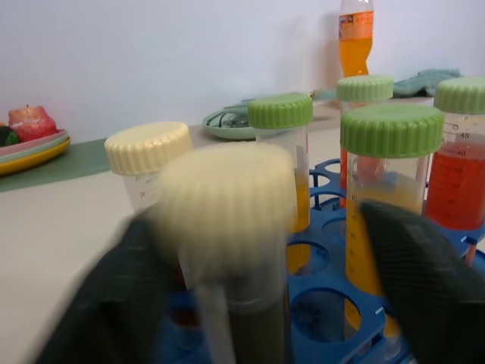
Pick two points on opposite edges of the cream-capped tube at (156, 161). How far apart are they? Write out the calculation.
Actual span ≈ 3.1 cm
Edges: (119, 174), (192, 149)
Span in the image = sqrt((192 - 119)^2 + (174 - 149)^2) = 77 px
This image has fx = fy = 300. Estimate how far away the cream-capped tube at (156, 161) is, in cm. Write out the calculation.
Depth = focal length * actual span / span in the image = 300 * 3.1 / 77 = 12.1 cm
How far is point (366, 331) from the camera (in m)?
0.109
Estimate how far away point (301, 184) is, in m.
0.164
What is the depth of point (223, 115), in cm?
56.4
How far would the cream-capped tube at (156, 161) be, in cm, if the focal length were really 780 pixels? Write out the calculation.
Depth = focal length * actual span / span in the image = 780 * 3.1 / 77 = 31.4 cm
